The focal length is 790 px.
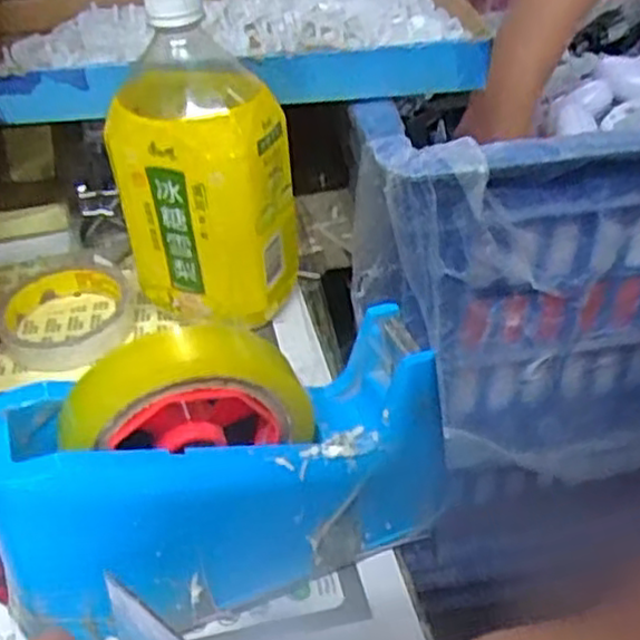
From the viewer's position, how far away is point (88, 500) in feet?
0.95

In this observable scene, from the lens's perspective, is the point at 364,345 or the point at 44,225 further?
the point at 44,225

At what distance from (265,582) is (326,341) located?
191 mm

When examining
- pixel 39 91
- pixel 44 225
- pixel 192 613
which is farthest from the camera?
pixel 44 225

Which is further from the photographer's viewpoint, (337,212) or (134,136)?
(337,212)

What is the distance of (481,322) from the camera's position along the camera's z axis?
55.4 centimetres

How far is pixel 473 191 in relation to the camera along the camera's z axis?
18.68 inches

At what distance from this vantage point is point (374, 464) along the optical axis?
13.39 inches

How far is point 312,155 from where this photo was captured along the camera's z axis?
28.39 inches

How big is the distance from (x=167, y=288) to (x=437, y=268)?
0.17 meters

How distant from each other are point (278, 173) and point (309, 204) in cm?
16.5

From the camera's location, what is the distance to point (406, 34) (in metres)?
0.59

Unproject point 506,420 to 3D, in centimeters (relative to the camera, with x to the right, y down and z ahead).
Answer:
(14.6, 8.0, 62.0)

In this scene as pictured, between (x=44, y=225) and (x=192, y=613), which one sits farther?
(x=44, y=225)

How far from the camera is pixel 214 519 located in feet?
1.04

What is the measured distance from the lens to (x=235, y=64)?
48.7 centimetres

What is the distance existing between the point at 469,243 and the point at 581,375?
0.571 ft

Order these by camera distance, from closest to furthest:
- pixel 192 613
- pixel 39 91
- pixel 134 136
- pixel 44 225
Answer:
1. pixel 192 613
2. pixel 134 136
3. pixel 39 91
4. pixel 44 225

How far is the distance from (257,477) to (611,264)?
1.101 feet

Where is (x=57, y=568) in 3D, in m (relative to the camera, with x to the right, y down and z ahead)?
(-0.104, 0.098, 0.303)

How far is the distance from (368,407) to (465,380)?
24.0cm

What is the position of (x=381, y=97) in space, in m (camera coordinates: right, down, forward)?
(0.041, -0.148, 0.544)

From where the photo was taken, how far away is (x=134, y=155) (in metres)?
0.45
